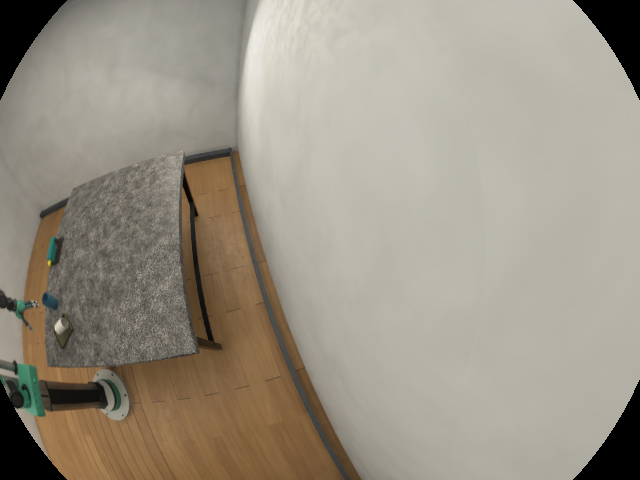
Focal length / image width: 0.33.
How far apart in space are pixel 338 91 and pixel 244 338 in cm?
169.1

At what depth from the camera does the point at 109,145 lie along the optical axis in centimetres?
145.7

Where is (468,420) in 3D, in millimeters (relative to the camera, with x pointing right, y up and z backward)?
(245, -298, -191)

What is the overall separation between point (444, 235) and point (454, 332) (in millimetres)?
138

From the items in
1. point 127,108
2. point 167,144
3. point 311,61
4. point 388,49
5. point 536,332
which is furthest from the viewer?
point 167,144

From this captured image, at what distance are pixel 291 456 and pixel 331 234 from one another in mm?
1797

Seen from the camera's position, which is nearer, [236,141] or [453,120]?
[453,120]

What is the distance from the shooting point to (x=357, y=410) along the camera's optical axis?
636 millimetres

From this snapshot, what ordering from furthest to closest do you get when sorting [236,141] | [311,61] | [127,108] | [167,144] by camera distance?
[236,141], [167,144], [127,108], [311,61]

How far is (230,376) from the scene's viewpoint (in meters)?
1.285

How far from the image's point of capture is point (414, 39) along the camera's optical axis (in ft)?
0.536

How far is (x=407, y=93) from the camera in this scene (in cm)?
21.5

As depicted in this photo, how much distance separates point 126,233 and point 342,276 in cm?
130.8

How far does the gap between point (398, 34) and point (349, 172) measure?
0.270 m

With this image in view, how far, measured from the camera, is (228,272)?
5.680ft

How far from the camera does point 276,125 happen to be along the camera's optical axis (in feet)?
2.495

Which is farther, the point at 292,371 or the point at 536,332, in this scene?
the point at 292,371

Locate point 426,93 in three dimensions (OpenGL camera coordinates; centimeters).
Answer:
(13.1, 18.0, -19.1)

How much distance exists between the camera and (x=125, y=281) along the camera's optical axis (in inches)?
30.52

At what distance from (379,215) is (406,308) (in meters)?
0.165

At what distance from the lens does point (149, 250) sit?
2.969 feet

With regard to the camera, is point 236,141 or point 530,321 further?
point 236,141

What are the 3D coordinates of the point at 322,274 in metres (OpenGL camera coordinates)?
(0.008, -0.107, -0.647)
